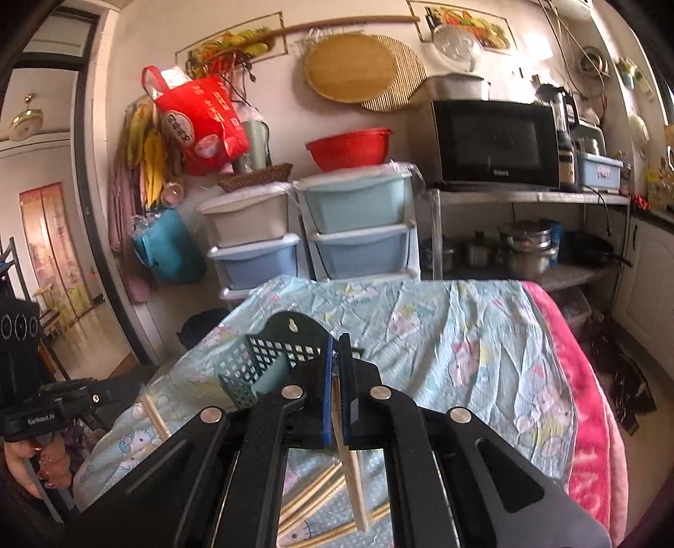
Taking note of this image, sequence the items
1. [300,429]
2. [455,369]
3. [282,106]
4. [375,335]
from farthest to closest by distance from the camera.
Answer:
[282,106]
[375,335]
[455,369]
[300,429]

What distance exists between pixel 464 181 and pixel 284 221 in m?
0.572

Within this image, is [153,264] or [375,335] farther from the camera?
[153,264]

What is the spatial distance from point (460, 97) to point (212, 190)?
1042 mm

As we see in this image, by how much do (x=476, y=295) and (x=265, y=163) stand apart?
92.1 centimetres

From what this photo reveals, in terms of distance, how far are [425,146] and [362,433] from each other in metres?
0.889

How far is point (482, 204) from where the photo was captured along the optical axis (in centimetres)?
100.6

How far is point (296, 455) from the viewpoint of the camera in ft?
0.872

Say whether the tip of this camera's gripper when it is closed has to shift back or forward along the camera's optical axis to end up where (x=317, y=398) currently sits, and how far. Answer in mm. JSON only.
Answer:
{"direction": "back", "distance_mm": 52}

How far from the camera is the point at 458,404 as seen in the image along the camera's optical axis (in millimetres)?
292

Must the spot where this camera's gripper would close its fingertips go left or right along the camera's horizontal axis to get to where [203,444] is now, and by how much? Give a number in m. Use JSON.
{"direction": "left", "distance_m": 0.036}

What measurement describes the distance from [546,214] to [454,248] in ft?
2.120

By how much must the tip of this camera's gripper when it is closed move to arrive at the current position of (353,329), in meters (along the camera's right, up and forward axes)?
(0.037, -0.066, 0.381)

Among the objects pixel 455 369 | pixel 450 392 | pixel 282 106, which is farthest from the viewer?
pixel 282 106

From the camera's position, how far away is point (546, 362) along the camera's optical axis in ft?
0.982

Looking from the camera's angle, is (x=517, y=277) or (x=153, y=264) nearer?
(x=517, y=277)

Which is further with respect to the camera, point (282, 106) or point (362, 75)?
point (282, 106)

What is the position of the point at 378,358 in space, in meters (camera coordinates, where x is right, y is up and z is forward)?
(0.074, -0.136, 0.417)

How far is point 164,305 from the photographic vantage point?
127.4 centimetres

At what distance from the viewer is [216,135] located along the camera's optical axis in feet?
2.538

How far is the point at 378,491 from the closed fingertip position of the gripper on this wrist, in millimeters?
215

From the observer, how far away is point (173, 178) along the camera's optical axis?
0.987 m

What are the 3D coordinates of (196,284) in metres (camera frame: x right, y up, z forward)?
(-0.717, -0.035, 1.214)

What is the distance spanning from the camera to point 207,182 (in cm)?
101.2

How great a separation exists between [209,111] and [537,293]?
1163mm

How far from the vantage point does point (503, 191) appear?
61.6 centimetres

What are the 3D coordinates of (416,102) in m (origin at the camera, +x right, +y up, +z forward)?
(0.301, 0.641, 0.757)
